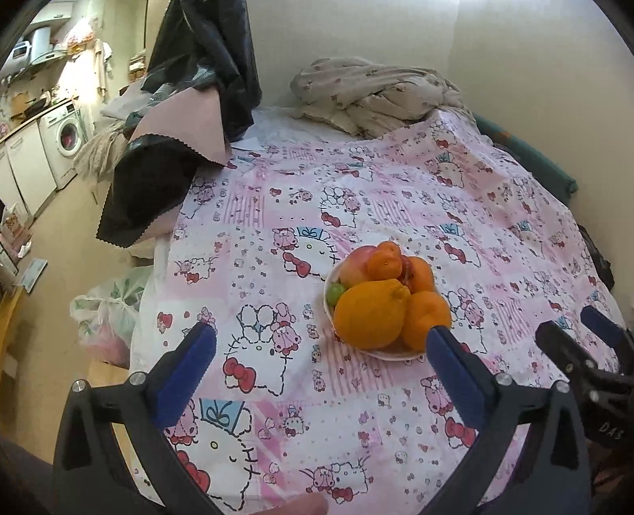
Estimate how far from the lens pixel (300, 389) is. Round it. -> 0.27 metres.
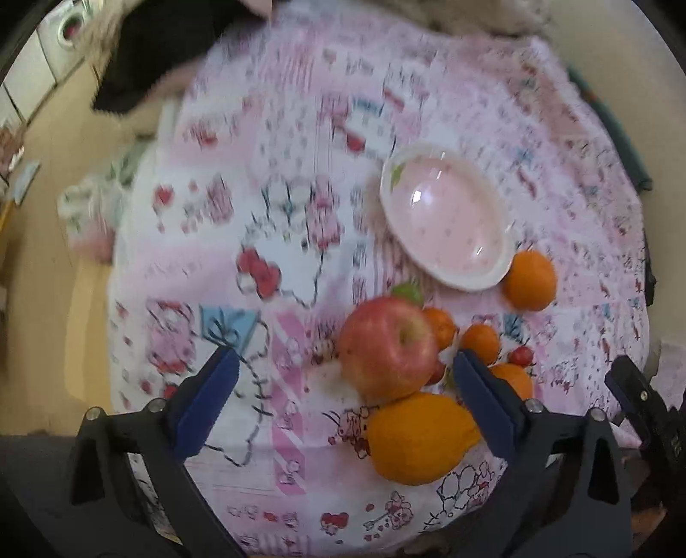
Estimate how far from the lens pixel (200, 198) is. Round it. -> 0.23 metres.
